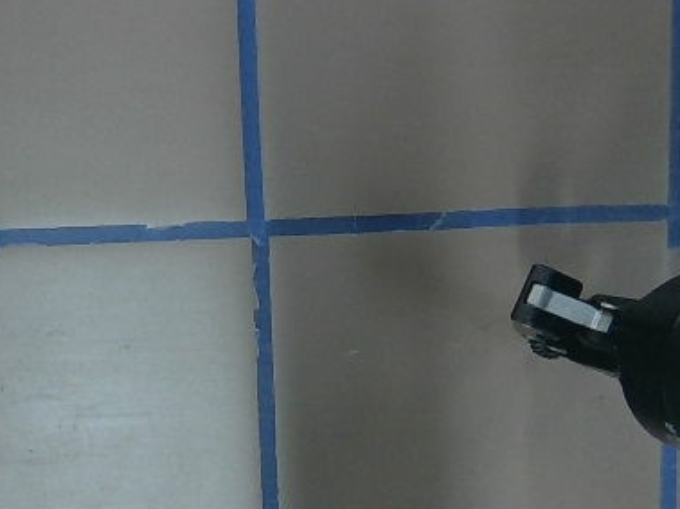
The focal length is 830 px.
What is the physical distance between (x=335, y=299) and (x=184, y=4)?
0.184m

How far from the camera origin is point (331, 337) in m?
0.483

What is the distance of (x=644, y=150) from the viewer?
1.629 ft

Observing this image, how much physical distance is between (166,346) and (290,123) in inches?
5.73

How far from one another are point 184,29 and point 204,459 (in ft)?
0.803

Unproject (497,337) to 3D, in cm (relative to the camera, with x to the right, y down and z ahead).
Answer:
(9.2, 4.9, 49.4)

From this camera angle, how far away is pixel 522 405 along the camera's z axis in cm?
49.8

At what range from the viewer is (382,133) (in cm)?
48.0

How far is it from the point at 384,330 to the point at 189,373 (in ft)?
0.379

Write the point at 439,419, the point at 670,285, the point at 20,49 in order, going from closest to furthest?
the point at 670,285
the point at 20,49
the point at 439,419

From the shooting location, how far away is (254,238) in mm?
475

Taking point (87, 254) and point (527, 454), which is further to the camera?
point (527, 454)

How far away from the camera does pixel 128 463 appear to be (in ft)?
1.557

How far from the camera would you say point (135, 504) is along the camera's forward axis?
18.76 inches

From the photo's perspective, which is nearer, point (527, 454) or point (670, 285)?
point (670, 285)

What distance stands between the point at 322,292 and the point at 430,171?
92 mm

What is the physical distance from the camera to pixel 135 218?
1.533ft

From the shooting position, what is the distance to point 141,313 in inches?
18.53

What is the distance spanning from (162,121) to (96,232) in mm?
73

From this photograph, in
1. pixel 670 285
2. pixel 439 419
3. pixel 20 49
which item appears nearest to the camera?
pixel 670 285

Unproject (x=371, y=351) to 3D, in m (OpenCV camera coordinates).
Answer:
(0.018, 0.057, 0.486)

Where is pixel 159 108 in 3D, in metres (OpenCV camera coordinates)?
(-0.101, -0.081, 0.465)
